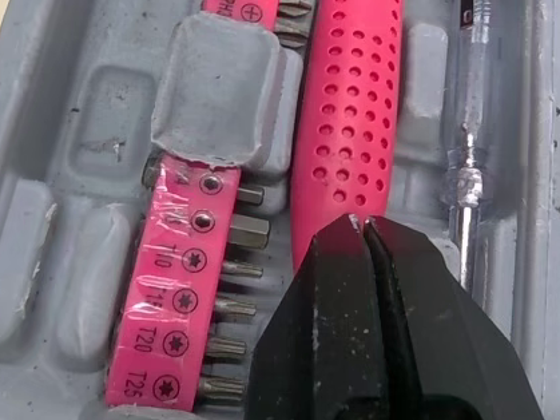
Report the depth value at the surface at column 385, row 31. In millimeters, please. 115 mm
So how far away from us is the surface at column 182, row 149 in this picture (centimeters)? 10.6 cm
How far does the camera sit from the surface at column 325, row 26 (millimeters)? 115 mm
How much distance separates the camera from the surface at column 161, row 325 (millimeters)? 100 mm
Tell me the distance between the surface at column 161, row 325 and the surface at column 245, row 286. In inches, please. 0.8 in
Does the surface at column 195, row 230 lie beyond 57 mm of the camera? yes
